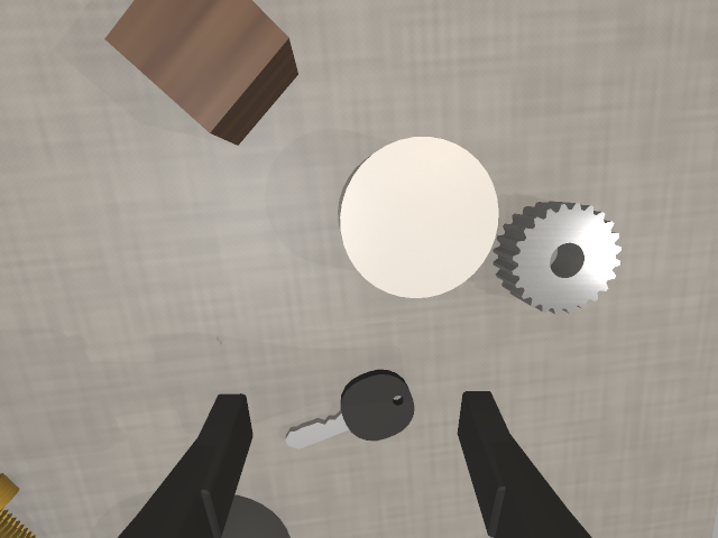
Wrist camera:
Please report the distance between the lens and the gear at 571,261. -> about 123 millimetres
Tell which is farther away: the bolt at 6,520 or the cube at 209,58. -> the bolt
Quick one: the cap at 419,216 or the key at 362,411, which is farther out from the camera? -> the key
What's the camera's distance to the spot at pixel 546,45? -> about 116 millimetres
Is it the spot at pixel 626,6 or the spot at pixel 423,527 that's farther from the camera? -> the spot at pixel 423,527
What distance separates the spot at pixel 235,352 from the camera? -> about 129 millimetres
How far does the camera sit from the spot at pixel 353,189? -> about 97 millimetres
how far is the cube at 209,58 from the bolt at 6,520 in real life -> about 164 millimetres
